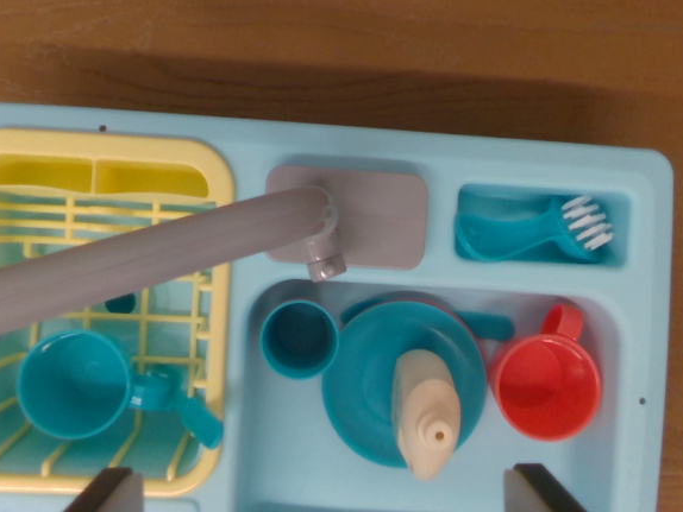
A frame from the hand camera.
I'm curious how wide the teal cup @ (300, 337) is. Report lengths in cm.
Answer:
The teal cup @ (300, 337): about 5.7cm.
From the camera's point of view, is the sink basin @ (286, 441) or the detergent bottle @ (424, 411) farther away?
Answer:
The sink basin is deeper.
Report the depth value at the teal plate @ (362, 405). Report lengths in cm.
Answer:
I'd estimate 59.1cm.
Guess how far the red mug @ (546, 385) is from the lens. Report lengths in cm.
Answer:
I'd estimate 60.0cm.
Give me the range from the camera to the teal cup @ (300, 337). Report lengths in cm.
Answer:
Roughly 58.7cm from the viewpoint.
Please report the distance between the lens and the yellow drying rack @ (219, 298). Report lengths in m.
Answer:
It's about 0.525m away.
